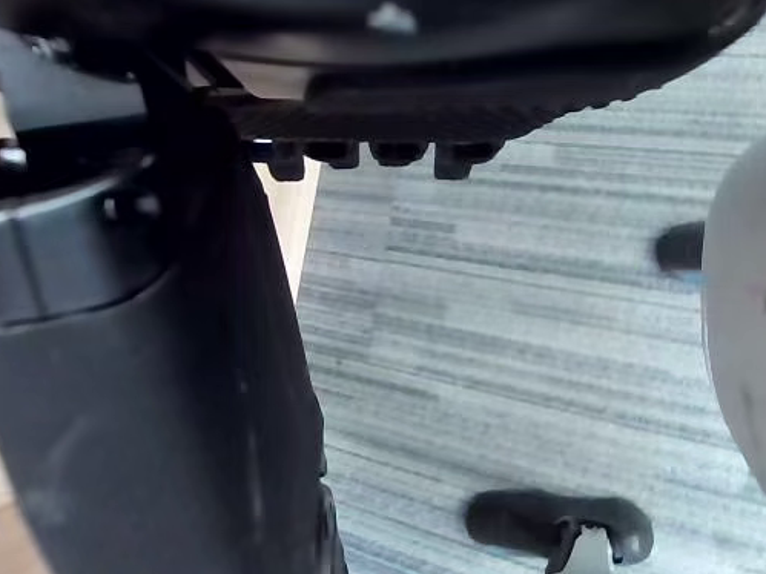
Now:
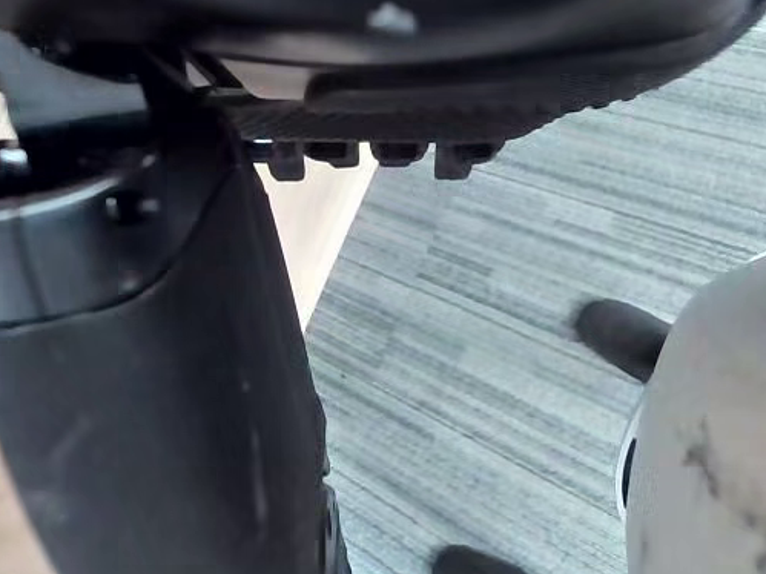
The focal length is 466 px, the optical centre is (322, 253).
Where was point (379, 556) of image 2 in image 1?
[414, 523]
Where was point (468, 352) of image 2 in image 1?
[451, 308]
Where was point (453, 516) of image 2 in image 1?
[473, 465]
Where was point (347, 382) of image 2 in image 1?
[344, 368]
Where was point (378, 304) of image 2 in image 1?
[355, 285]
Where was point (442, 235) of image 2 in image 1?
[400, 204]
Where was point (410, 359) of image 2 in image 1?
[398, 329]
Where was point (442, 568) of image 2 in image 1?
[474, 516]
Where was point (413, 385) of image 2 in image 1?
[407, 353]
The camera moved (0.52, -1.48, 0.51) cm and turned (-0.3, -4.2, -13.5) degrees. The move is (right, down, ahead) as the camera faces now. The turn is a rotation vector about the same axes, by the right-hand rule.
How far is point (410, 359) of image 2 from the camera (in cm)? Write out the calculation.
In image 1: (398, 329)
Lens distortion: small
With the camera's turn undone = (398, 329) rotated by (0.3, 4.2, 13.5) degrees = (413, 347)
Disparity in y = 347 - 359 = -12 px
Pixels from centre = 347 - 253 = 94 px
Depth = (focal length × move down - pixels from centre × move ahead) / disparity = (466 × (-1.48) - 94 × 0.51) / (-12) = (-689.68 - 47.94) / (-12) = -737.62 / (-12) = 61.5 cm
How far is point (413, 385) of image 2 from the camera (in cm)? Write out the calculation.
In image 1: (407, 353)
Lens distortion: small
With the camera's turn undone = (407, 353) rotated by (0.3, 4.2, 13.5) degrees = (416, 373)
Disparity in y = 373 - 385 = -12 px
Pixels from centre = 373 - 253 = 120 px
Depth = (focal length × move down - pixels from centre × move ahead) / disparity = (466 × (-1.48) - 120 × 0.51) / (-12) = (-689.68 - 61.2) / (-12) = -750.88 / (-12) = 62.6 cm
